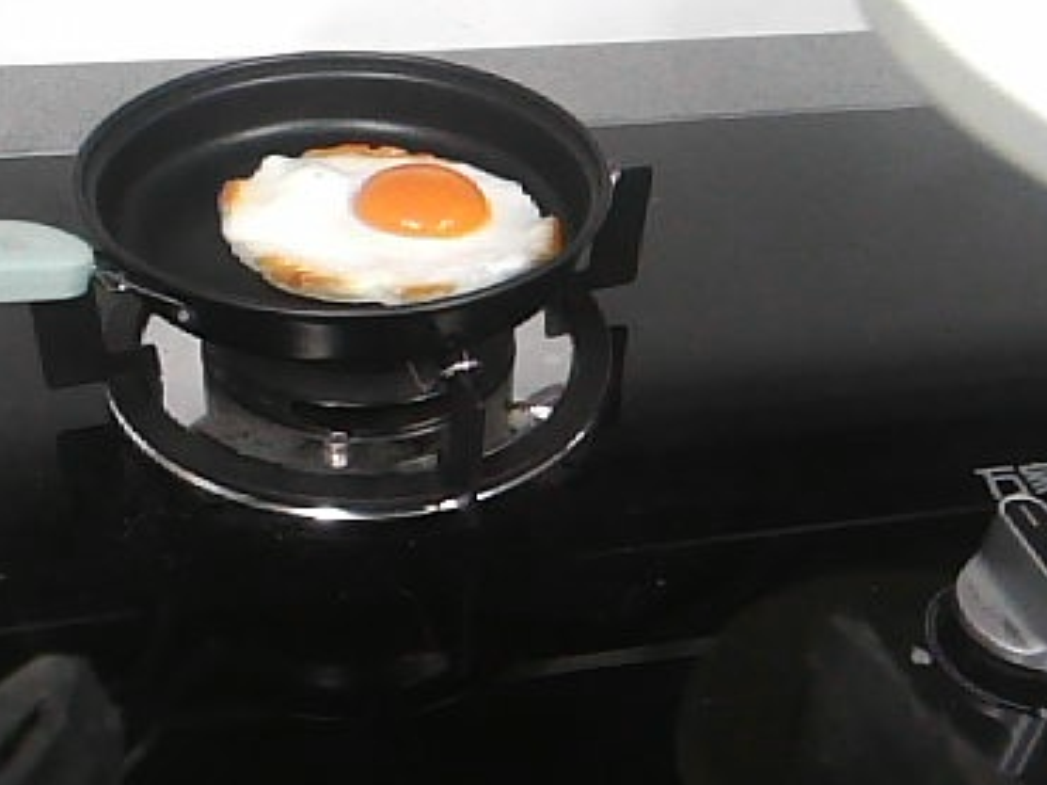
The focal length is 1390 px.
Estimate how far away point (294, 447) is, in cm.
44.4
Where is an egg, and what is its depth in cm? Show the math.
Location: (345, 224)
Edge pixels: (221, 224), (557, 224)
Apparent size = 557 - 221 = 336 px
True size ≈ 10.6 cm
Depth = focal length × true size / apparent size = 1390 × 10.6 / 336 = 43.9 cm
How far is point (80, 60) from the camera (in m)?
0.69
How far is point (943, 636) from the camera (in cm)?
40.7
